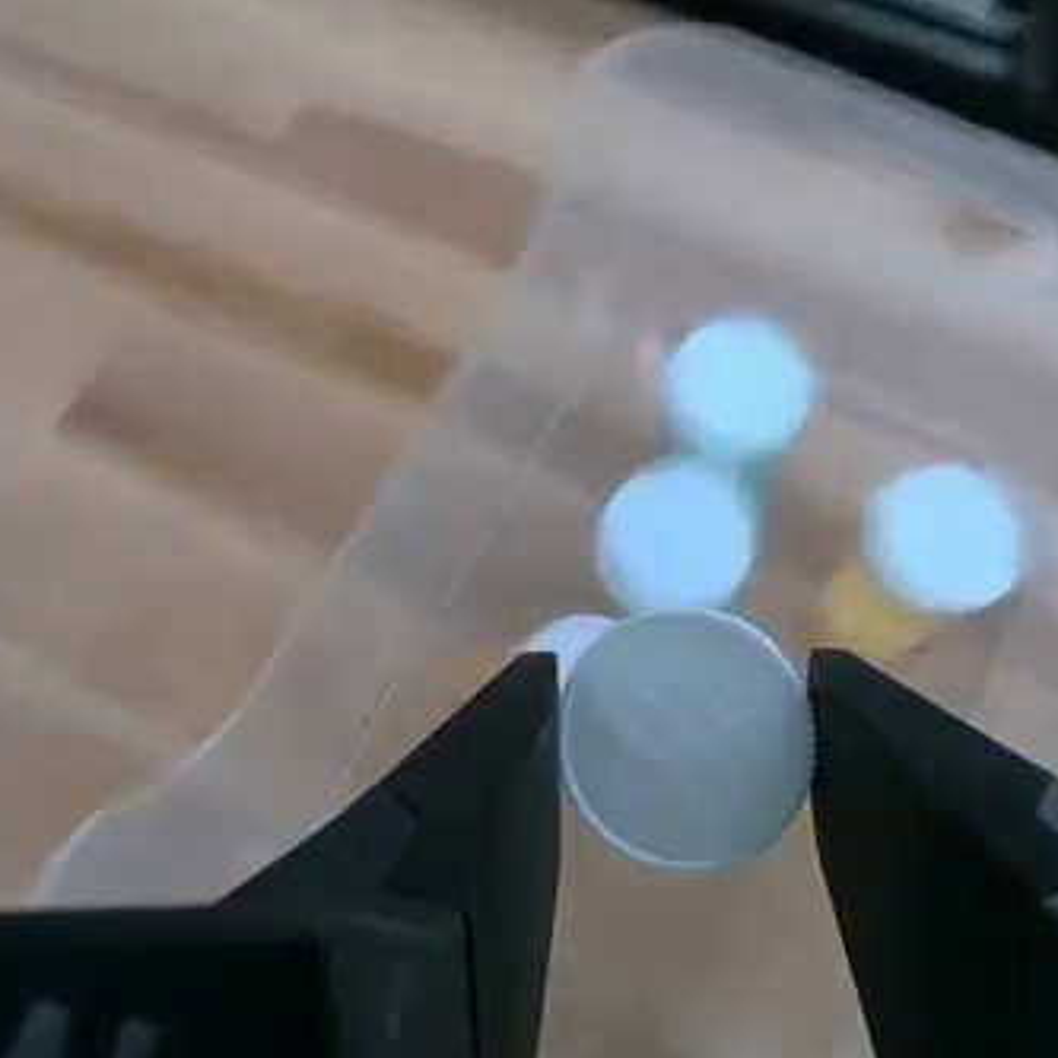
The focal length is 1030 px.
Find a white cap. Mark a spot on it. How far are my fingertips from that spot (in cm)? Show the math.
Where the fingertips would meet: pixel (705, 692), depth ~ 10.9 cm
White cap: pixel (675, 548), depth ~ 17.4 cm
Ahead = object depth - fingertip depth = 17.4 - 10.9 = 6.5 cm
Right of the fingertips ~ 0.1 cm
Down from the fingertips ~ -1.3 cm
Straight-line distance = sqrt(ahead**2 + right**2 + down**2) = sqrt(6.5**2 + 0.1**2 + (-1.3)**2) = 6.6 cm
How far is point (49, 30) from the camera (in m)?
0.289
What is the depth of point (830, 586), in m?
0.239
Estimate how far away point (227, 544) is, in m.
0.243
